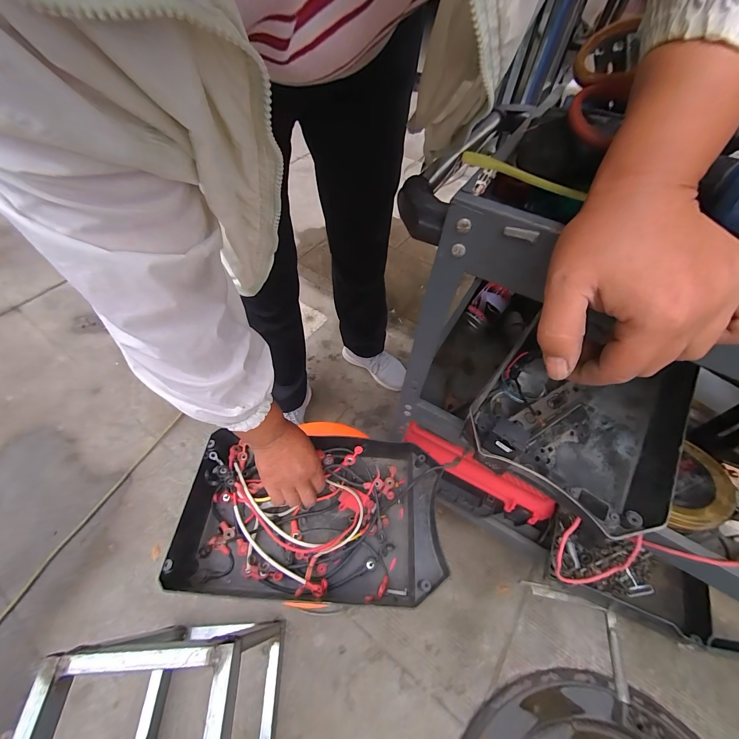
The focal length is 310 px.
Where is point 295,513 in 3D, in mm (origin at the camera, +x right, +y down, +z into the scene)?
(-118, 228, 498)

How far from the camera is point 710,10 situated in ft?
0.49

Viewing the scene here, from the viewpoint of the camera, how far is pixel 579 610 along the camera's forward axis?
0.70 metres

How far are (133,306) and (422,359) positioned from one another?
0.28 meters

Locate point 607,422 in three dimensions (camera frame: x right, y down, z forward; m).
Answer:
(0.345, 0.077, 0.457)

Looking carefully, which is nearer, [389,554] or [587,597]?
[389,554]

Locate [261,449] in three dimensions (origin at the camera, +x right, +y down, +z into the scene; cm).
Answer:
(-14.4, 10.7, 41.8)

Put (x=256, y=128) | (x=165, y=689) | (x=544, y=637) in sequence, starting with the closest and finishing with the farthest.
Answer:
1. (x=256, y=128)
2. (x=165, y=689)
3. (x=544, y=637)

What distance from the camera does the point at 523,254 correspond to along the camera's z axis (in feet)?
0.77

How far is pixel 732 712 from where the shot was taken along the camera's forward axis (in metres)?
0.64

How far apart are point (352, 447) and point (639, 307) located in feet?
1.41

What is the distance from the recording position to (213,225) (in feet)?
0.74

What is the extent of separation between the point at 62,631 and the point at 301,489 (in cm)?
69.6

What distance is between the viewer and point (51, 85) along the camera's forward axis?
4.64 inches

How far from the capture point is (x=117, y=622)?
667mm

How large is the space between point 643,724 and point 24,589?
1.29 meters

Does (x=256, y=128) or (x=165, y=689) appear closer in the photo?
(x=256, y=128)

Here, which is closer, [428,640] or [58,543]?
[428,640]

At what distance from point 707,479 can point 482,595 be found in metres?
0.50

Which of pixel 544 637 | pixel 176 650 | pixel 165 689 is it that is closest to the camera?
pixel 176 650

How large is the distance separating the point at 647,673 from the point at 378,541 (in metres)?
0.69

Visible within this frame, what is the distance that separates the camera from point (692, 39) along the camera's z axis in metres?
0.16

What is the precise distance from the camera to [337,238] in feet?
2.15
